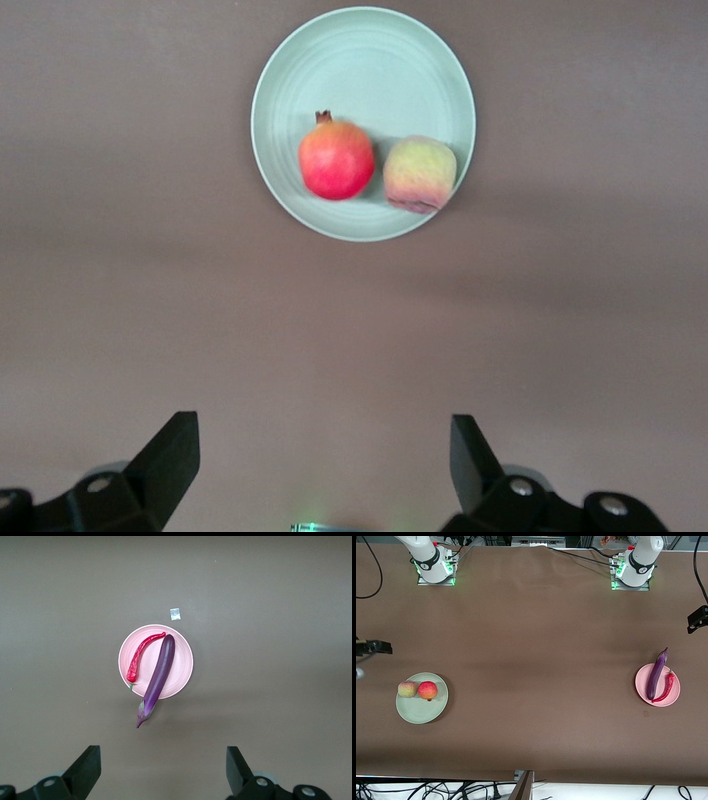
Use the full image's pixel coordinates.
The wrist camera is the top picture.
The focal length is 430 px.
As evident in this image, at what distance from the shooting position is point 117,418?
608mm

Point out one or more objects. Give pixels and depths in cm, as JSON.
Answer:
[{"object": "pomegranate-like fruit", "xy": [335, 161], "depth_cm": 38.5}, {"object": "peach", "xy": [418, 172], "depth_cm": 40.5}, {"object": "plate", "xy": [365, 55], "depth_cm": 42.7}]

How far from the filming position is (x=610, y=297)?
1.682ft

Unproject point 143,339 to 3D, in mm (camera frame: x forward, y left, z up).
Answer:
(559, 280, -94)

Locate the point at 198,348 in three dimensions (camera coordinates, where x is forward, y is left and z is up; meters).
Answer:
(0.561, 0.208, -0.106)

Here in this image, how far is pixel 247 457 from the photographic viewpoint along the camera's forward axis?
0.62 metres

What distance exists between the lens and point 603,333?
531mm

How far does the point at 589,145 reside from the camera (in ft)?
1.48

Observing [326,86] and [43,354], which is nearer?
[326,86]

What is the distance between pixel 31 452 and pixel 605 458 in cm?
84.2

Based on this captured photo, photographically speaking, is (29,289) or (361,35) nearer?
(361,35)

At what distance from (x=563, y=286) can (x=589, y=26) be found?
0.903 ft

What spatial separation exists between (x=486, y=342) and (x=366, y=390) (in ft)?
0.56

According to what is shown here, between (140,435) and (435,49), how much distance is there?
63.4 cm

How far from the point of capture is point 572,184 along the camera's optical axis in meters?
0.47

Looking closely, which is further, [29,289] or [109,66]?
[29,289]

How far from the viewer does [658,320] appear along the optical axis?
52.2cm

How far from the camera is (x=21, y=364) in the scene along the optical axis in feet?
1.90
